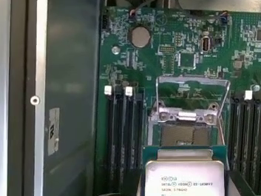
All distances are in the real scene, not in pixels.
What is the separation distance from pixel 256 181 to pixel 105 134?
16.1cm

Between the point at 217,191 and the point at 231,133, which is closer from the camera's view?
the point at 217,191

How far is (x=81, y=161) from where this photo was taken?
0.878 ft

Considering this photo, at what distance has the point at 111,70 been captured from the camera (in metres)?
0.299

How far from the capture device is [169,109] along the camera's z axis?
0.283 m

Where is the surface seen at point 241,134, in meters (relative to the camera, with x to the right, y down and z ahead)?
(0.111, 0.037, 0.282)

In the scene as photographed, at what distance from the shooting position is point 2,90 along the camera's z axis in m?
0.341

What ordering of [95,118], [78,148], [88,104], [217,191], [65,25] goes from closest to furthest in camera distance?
1. [217,191]
2. [65,25]
3. [78,148]
4. [88,104]
5. [95,118]

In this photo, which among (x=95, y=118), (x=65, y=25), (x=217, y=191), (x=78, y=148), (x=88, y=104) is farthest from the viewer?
(x=95, y=118)

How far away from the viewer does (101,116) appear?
302 mm

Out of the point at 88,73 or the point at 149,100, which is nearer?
the point at 88,73

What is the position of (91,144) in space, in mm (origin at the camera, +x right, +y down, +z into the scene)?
(-38, 46, 295)

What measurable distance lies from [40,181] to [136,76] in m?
0.164

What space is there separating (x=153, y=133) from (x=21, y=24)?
0.592ft

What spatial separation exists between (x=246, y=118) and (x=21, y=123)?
212mm

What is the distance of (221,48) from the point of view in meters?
0.283

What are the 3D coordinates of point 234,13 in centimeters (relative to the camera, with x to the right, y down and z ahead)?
(10.3, -8.5, 27.9)

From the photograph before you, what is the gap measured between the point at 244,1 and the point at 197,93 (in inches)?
4.24

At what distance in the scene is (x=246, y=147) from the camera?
28.3 cm

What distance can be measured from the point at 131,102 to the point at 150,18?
8.7 centimetres

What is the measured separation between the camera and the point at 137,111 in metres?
0.295

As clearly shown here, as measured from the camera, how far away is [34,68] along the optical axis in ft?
0.497

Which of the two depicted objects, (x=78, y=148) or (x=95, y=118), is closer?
(x=78, y=148)
